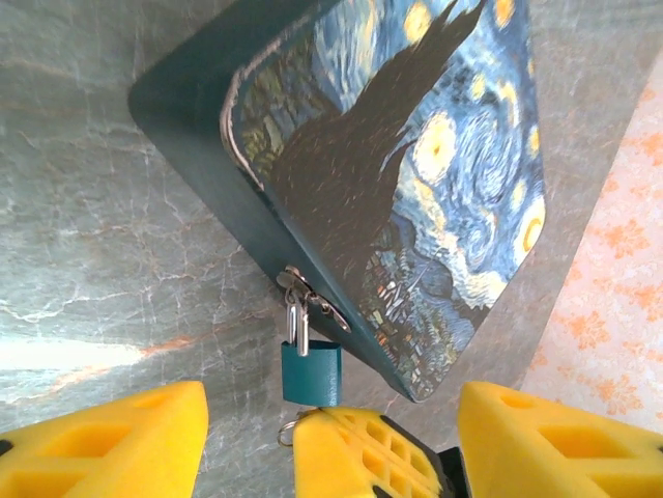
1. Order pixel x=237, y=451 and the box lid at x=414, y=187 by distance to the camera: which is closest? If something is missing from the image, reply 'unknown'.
Pixel x=237, y=451 and the box lid at x=414, y=187 differ in depth, and the closer of them is the box lid at x=414, y=187.
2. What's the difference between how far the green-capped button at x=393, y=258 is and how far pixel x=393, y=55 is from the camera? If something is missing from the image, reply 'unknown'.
unknown
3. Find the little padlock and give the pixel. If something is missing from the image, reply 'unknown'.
x=310, y=374
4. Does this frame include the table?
Yes
